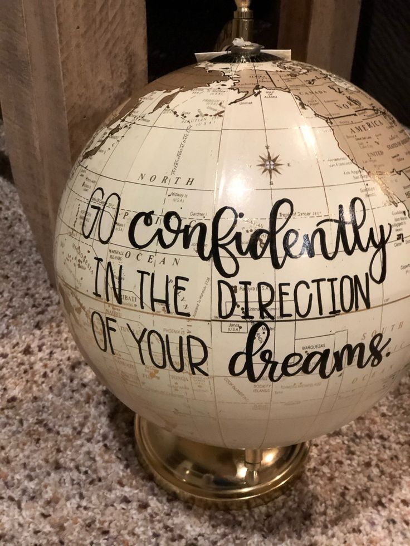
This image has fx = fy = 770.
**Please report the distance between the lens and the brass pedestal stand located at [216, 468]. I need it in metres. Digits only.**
0.54

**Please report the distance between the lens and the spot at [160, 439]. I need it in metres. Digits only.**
0.57

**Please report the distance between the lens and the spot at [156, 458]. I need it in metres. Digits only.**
0.56

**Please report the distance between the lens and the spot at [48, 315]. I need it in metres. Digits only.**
0.71

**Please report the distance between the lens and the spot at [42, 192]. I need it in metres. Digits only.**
0.69

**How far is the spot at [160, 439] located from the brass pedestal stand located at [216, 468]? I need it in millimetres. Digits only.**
52

